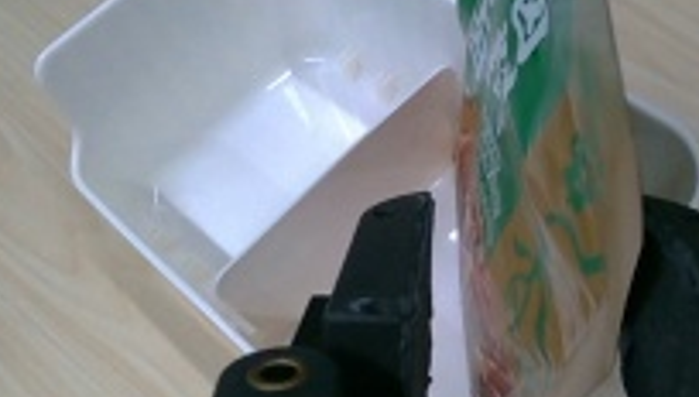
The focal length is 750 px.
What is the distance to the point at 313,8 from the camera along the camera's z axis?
1.218ft

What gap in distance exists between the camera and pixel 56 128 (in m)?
0.417

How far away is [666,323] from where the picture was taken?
0.260 ft

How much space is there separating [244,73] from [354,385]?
12.75 inches

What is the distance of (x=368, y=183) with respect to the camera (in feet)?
1.004

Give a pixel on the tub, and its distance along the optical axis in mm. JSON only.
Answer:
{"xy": [244, 8], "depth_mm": 363}

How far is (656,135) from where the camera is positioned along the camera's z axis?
23.6 cm

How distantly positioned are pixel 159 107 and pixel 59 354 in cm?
11.8

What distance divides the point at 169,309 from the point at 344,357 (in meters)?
0.284

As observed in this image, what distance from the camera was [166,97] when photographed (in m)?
0.358

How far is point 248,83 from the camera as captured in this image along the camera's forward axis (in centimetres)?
38.8

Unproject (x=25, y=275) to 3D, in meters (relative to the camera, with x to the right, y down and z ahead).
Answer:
(-0.150, 0.036, 0.374)

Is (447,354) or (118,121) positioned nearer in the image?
(447,354)

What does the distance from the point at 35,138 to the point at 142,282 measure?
0.115 metres

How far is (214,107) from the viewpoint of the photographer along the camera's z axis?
15.00 inches

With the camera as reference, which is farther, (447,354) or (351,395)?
(447,354)

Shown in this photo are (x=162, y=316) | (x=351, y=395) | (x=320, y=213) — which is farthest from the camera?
(x=162, y=316)

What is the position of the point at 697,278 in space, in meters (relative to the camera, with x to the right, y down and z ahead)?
(0.037, 0.009, 0.074)
